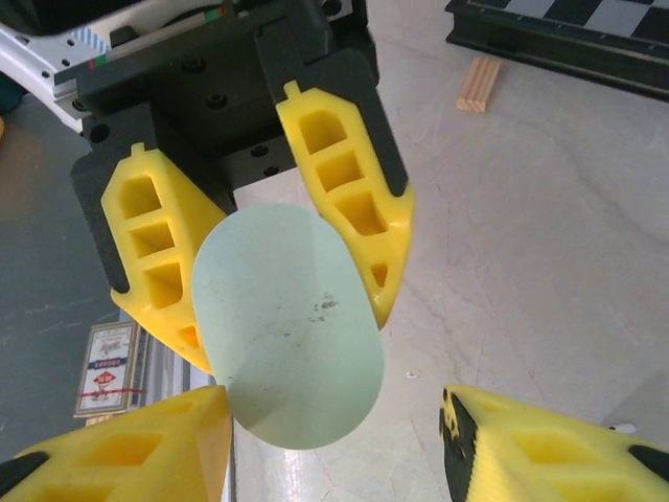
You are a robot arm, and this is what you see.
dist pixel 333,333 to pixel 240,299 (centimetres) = 2.2
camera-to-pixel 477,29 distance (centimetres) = 44.0
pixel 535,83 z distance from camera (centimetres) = 42.0
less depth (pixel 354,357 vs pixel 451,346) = pixel 354,357
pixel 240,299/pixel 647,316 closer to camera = pixel 240,299
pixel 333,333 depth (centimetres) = 9.3
